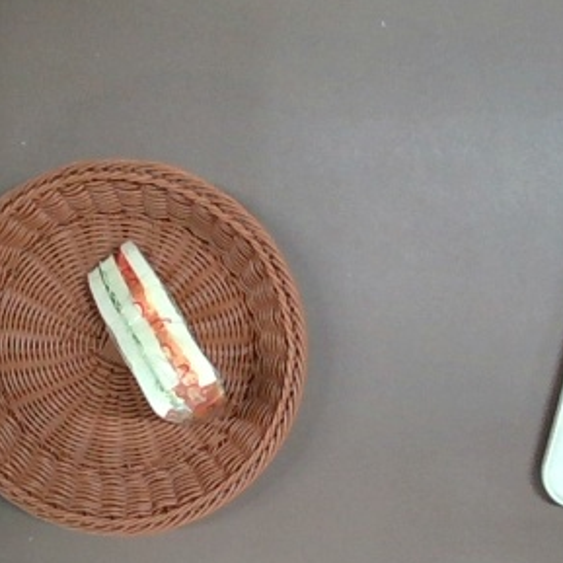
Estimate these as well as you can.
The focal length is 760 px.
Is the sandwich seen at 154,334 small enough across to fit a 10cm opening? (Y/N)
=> Y
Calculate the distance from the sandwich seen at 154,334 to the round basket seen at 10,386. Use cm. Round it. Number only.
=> 15
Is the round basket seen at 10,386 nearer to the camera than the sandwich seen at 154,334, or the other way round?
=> sandwich
